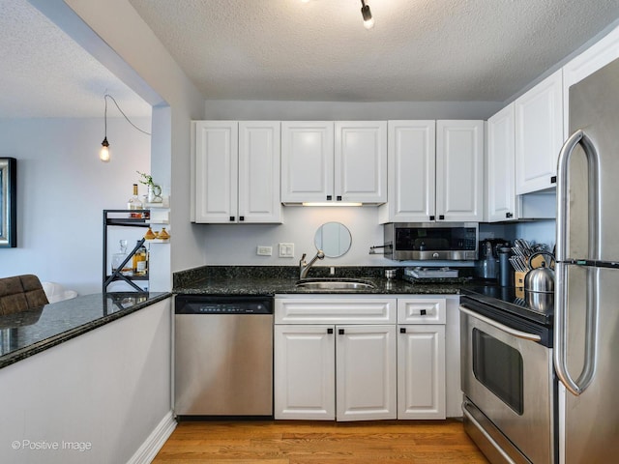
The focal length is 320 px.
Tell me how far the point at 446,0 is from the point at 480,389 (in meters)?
2.06

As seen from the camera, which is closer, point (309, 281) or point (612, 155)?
point (612, 155)

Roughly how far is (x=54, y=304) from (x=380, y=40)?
7.34 feet

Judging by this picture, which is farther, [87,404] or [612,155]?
[87,404]

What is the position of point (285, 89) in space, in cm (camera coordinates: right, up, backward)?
(-19, 112, -255)

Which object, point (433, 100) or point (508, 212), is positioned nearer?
point (508, 212)

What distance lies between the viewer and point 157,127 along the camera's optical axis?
208 cm

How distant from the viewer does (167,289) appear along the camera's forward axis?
2062 millimetres

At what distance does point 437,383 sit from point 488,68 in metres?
2.14

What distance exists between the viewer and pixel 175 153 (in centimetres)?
215

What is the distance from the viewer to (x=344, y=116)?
9.07 ft

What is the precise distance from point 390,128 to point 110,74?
7.02ft

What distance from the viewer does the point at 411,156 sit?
7.95 feet

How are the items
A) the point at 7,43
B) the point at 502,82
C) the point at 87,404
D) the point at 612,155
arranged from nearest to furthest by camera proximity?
the point at 612,155, the point at 87,404, the point at 7,43, the point at 502,82

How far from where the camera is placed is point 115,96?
2801mm

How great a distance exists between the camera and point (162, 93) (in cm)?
196

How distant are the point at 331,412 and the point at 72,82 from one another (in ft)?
10.2

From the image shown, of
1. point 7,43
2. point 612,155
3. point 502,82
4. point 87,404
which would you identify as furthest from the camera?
point 502,82

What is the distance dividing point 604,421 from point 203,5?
2375 millimetres

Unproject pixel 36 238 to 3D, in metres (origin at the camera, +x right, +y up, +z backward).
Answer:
(-2.76, -0.06, -3.26)

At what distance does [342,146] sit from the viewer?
2.44 metres

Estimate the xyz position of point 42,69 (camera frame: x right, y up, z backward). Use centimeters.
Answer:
(-194, 118, -234)

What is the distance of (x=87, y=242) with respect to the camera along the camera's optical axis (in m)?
3.27
